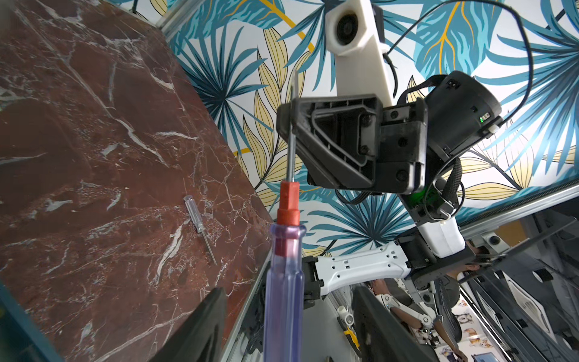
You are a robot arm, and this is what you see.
Input: How far is it, along the gripper's heading, from the fingertips to the screwdriver near column 287, row 213?
Output: 0.7 in.
Input: Would the tool's pointing direction hit within 2 in of the screwdriver near column 287, row 213? Reply YES or NO.
Output: YES.
